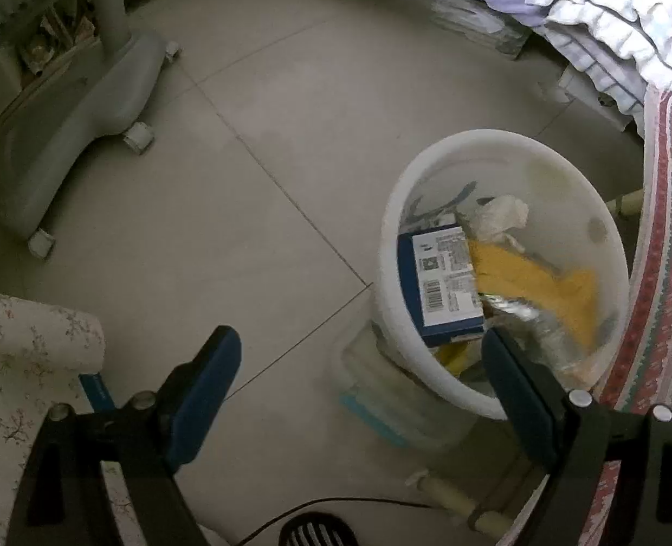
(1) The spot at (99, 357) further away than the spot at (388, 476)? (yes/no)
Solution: no
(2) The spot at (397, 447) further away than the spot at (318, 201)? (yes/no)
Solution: no
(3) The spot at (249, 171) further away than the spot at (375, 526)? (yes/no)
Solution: yes
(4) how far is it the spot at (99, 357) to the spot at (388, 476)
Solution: Best guess: 40.4 centimeters.
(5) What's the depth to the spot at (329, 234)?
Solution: It's roughly 49.9 centimeters from the lens.
